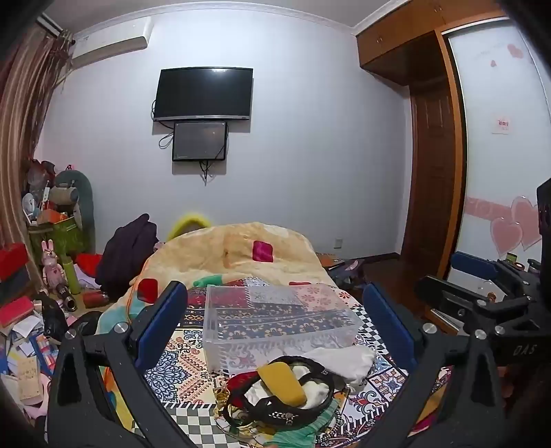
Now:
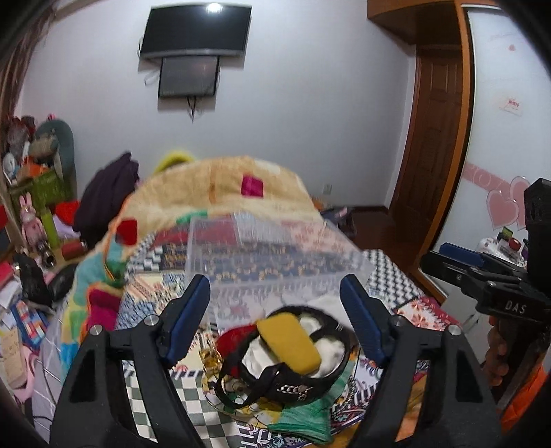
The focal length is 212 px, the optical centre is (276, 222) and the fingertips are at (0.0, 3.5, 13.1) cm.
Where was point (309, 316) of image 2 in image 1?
[301, 364]
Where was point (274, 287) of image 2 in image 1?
[277, 342]
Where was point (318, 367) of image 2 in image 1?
[305, 402]
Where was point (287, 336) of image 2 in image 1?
[280, 377]
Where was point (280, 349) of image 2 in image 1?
[273, 387]
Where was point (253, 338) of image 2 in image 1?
[256, 381]
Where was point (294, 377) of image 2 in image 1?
[283, 407]
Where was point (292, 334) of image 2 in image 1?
[284, 376]
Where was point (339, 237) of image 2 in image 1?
[343, 296]
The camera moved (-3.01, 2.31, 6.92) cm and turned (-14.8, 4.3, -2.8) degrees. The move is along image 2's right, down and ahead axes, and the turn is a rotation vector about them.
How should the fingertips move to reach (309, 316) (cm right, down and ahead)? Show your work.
In image 1: (301, 364)
Lens distortion: large, but it mostly cancels out here
With the camera's turn undone = (301, 364) rotated by (14.8, -4.3, 2.8) degrees = (278, 295)
Disparity in x = 278 - 309 = -31 px
Pixels from centre = 278 - 276 = 2 px
Depth = (focal length × move right - pixels from centre × move ahead) / disparity = (212 × (-3.01) - 2 × 6.92) / (-31) = (-638.12 - 13.84) / (-31) = -651.96 / (-31) = 21.0 cm
Right of the camera ≈ 3.6 cm
Down from the camera ≈ 10.1 cm
Offset = (right, down, depth) - fingertips = (3.6, 10.1, 21.0) - (0.0, 3.5, 13.1) = (3.6, 6.6, 7.9) cm
Between the fingers? no
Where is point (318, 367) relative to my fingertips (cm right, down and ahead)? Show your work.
In image 1: (305, 402)
Lens distortion: too large to triangulate
Estimated depth ≈ 16.0 cm
Right of the camera ≈ 3.9 cm
Down from the camera ≈ 13.4 cm
Offset = (right, down, depth) - fingertips = (3.9, 13.4, 16.0) - (0.0, 3.5, 13.1) = (3.9, 9.9, 2.9) cm
Between the fingers? no
